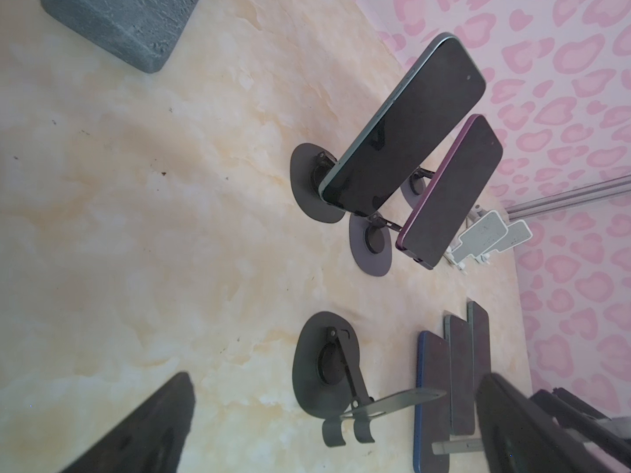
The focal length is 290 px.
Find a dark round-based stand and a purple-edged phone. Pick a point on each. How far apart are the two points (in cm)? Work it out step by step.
Dark round-based stand: at (308, 166), depth ≈ 31.1 cm
Purple-edged phone: at (472, 159), depth ≈ 30.0 cm
Gap in the image plane ≈ 16.8 cm
Depth gap = 31.1 - 30.0 = 1.1 cm
Straight-line distance = sqrt(gap in the image plane^2 + depth gap^2) = sqrt(16.8^2 + 1.1^2) = 16.8 cm
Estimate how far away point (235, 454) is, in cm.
19.7
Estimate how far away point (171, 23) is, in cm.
20.4
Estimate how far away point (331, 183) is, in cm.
24.3
